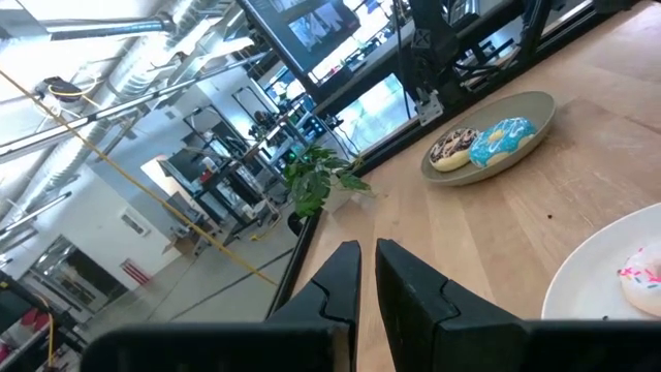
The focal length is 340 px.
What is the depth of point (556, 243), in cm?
27.5
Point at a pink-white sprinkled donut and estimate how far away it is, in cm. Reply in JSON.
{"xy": [638, 275], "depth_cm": 20.1}
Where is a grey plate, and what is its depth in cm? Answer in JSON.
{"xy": [531, 104], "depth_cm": 45.4}
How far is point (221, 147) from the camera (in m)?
4.07
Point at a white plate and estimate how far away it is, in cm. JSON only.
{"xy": [584, 293], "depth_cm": 22.5}
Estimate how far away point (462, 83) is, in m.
0.65
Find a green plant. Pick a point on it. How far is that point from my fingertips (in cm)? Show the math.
Where the fingertips would meet: pixel (364, 247), depth ≈ 11.0 cm
Green plant: pixel (317, 164), depth ≈ 65.2 cm
Forward = object depth - fingertip depth = 65.2 - 11.0 = 54.2 cm
Right of the fingertips ≈ -4.0 cm
Down from the fingertips ≈ -6.7 cm
Distance = √(forward² + right² + down²) = √(54.2² + (-4.0)² + (-6.7)²) = 54.8 cm
